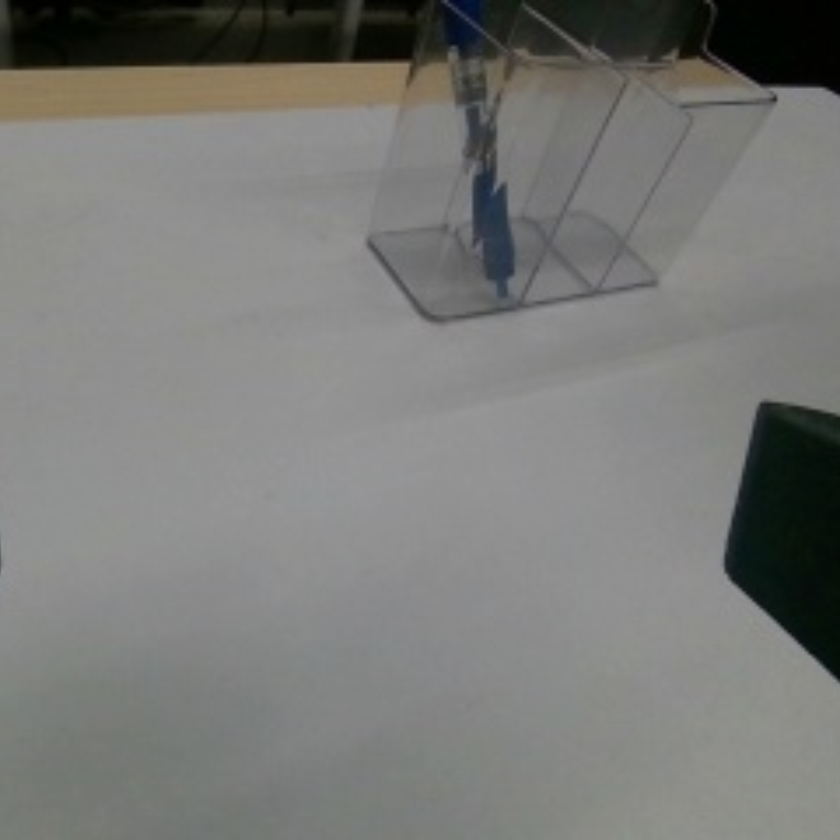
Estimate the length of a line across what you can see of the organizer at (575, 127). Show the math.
Real size: about 13.4 cm
Edges: (390, 159), (736, 159)
Apparent size = 736 - 390 = 346 px
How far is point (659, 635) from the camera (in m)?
0.22
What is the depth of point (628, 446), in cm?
26.7
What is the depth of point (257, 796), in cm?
17.0
